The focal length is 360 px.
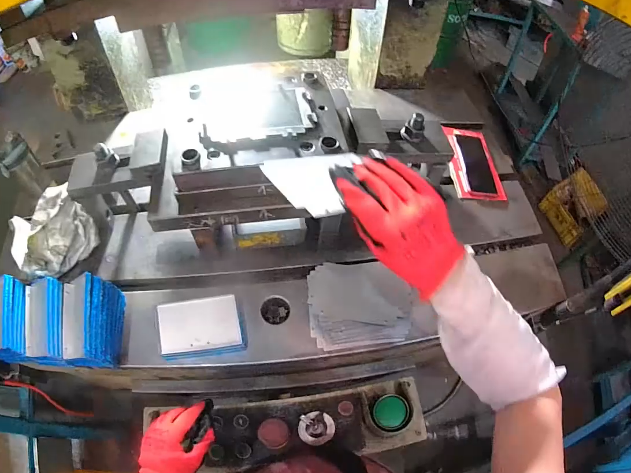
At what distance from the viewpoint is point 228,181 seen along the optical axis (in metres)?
0.439

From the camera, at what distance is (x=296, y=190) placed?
0.326 metres

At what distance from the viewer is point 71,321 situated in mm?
445

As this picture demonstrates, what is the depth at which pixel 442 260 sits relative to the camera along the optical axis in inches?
12.10

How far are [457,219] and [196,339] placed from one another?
52.5 cm

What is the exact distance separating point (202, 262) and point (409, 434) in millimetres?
519

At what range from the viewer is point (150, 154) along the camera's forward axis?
1.568 ft

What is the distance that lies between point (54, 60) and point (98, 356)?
66.3 centimetres

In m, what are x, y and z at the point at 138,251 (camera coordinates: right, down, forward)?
(-0.310, 0.029, 0.570)

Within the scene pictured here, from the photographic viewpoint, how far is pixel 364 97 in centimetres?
80.6

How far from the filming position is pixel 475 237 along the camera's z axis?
25.60 inches

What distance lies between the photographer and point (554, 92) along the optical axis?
2.173 meters

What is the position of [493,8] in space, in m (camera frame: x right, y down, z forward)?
(2.009, -2.307, 2.820)

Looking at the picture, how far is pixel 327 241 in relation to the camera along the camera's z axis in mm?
587

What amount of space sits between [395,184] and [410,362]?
0.534m

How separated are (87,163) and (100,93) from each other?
0.314 metres

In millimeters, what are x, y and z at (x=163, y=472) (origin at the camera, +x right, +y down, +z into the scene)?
(-165, 284, 324)
